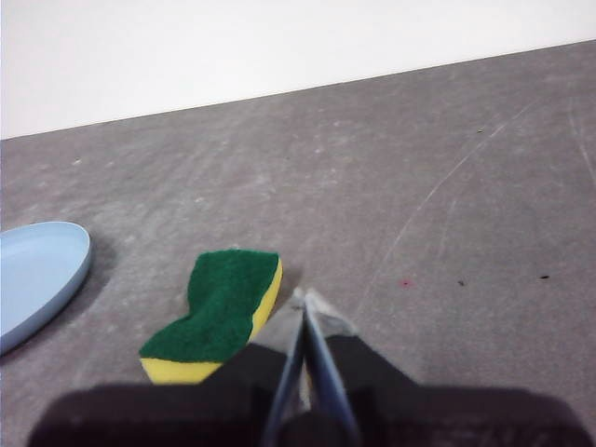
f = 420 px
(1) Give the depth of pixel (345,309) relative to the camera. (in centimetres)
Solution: Roughly 29.4 cm
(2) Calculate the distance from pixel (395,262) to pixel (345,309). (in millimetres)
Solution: Roughly 60 mm
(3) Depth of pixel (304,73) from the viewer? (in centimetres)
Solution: Roughly 76.2 cm
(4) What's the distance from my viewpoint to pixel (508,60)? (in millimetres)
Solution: Roughly 669 mm
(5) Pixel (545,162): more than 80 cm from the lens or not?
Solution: No
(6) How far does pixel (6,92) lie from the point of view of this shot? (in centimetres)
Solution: Roughly 86.8 cm
